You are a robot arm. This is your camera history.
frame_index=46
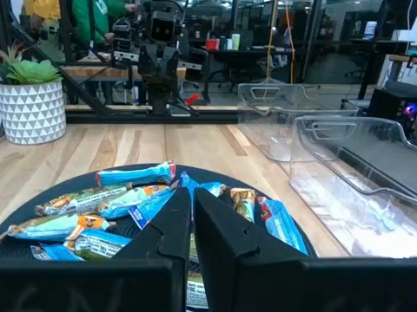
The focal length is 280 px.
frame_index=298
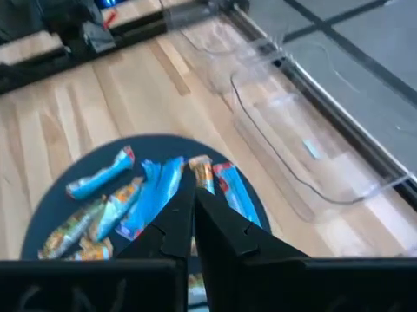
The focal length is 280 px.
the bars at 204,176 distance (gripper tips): 0.337 metres
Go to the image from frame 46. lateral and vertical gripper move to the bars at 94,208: Left by 0.110 metres and down by 0.142 metres
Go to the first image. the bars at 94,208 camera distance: 0.370 metres
